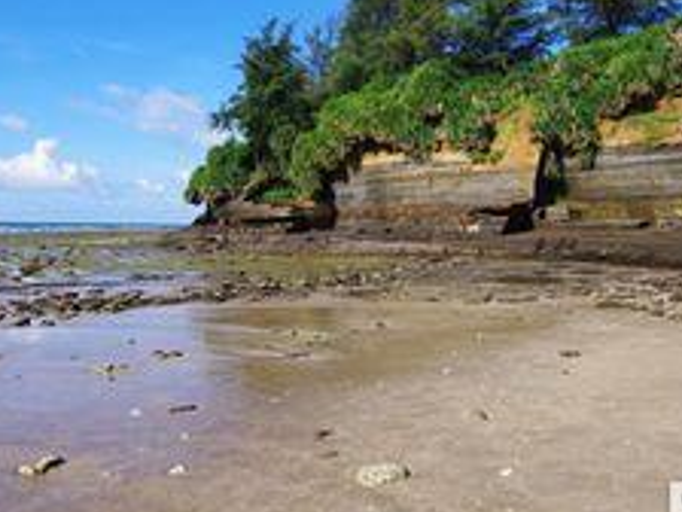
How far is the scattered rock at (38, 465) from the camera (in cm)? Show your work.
Endpoints: (19, 475), (64, 457)
Real size ~ 24.6 cm
Size in pixels = sqrt((64 - 19)**2 + (475 - 457)**2) = 48 px
Focal length ~ 750 px
Depth = focal length * real size / size in pixels = 750 * 24.6 / 48 = 384.4 cm
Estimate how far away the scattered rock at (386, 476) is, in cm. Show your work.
Endpoints: (354, 480), (412, 471)
Real size ~ 27.2 cm
Size in pixels = sqrt((412 - 354)**2 + (480 - 471)**2) = 59 px
Depth = focal length * real size / size in pixels = 750 * 27.2 / 59 = 345.8 cm
